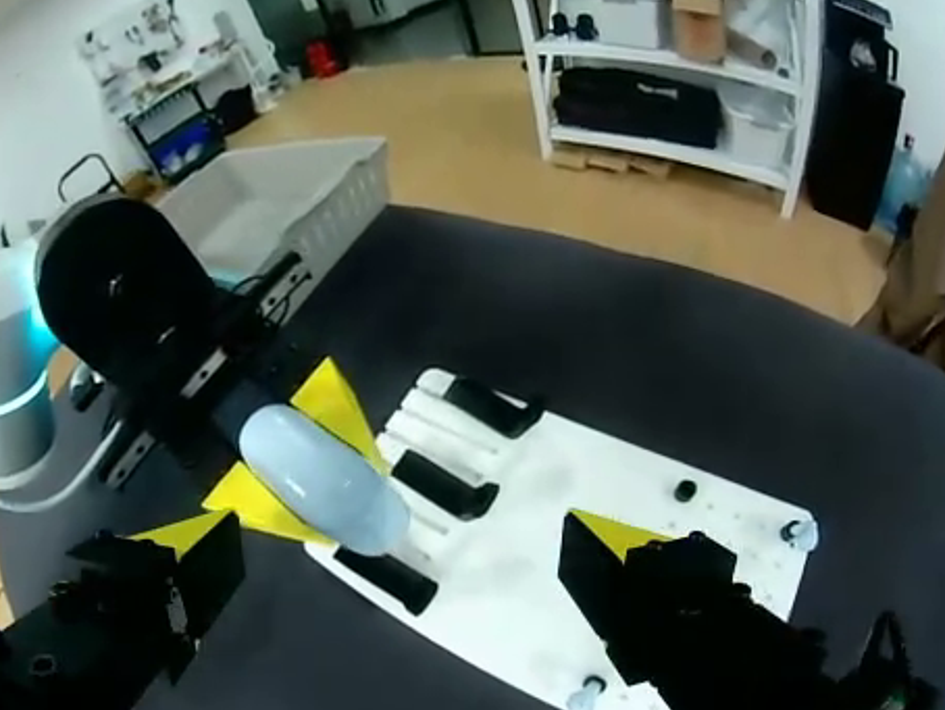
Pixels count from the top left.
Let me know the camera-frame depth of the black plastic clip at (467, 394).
11 inches

